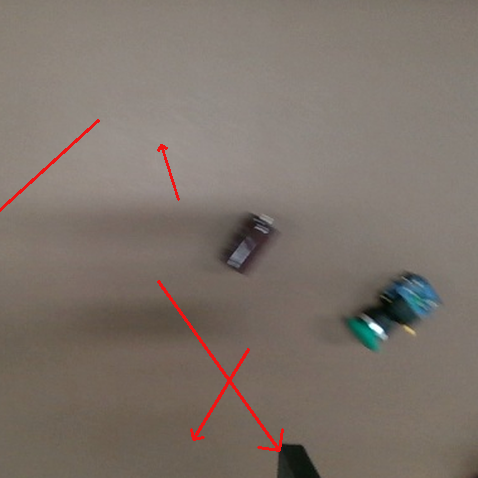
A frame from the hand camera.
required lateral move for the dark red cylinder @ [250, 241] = right
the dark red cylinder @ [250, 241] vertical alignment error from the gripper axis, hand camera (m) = 0.058 up
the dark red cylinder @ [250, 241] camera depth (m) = 0.443
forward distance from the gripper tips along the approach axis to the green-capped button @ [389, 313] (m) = 0.292
